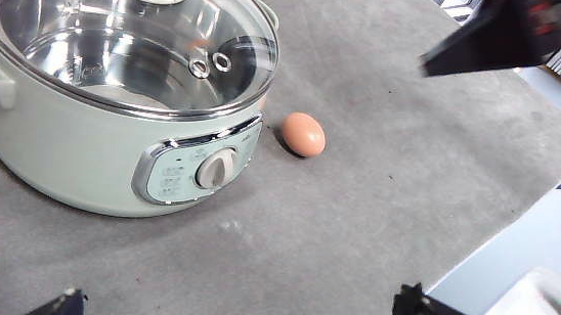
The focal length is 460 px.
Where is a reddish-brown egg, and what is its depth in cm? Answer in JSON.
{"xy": [302, 132], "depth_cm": 53.7}
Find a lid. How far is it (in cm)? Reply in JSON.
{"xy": [118, 64], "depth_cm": 47.4}
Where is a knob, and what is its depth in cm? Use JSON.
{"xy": [216, 170], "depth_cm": 36.7}
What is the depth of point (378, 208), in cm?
54.0
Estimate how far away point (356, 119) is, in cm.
63.5
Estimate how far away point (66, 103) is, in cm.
30.3
